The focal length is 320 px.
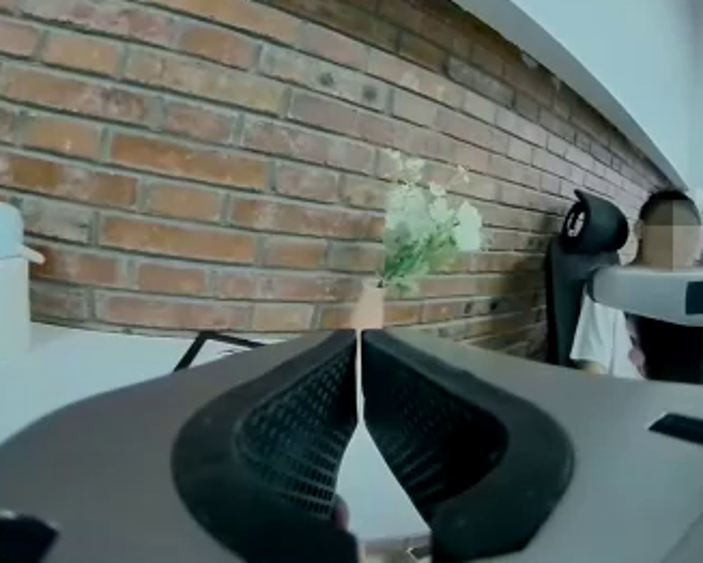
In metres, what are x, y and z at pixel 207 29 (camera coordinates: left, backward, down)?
(0.209, -0.335, -0.337)

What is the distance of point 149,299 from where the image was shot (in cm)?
45.5

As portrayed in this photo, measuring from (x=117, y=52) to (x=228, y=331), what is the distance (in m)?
0.45

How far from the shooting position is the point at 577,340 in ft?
2.48

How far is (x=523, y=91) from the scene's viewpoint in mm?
656

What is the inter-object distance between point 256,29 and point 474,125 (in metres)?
0.49

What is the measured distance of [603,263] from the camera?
85.5 cm

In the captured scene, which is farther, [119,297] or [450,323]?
[450,323]

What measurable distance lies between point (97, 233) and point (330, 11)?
49.2cm

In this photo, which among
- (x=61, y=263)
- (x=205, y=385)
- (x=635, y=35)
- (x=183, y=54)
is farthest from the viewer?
(x=635, y=35)

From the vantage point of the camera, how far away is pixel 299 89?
1.412 feet

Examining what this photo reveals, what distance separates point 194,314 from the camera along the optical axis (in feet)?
1.62

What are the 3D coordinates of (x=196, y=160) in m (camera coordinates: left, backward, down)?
(0.221, -0.408, -0.160)

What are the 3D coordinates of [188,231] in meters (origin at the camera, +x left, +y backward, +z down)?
(0.237, -0.442, -0.063)

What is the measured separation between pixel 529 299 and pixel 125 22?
1151 mm

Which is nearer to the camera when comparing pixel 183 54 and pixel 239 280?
pixel 183 54

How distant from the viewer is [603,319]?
0.74 metres

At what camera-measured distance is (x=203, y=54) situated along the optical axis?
0.35 meters

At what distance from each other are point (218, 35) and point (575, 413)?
518mm

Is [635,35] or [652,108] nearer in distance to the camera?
[635,35]

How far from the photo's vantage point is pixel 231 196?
0.45 meters

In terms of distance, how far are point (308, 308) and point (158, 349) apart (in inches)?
9.85

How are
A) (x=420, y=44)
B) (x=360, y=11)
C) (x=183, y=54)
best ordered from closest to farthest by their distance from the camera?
(x=183, y=54) → (x=360, y=11) → (x=420, y=44)
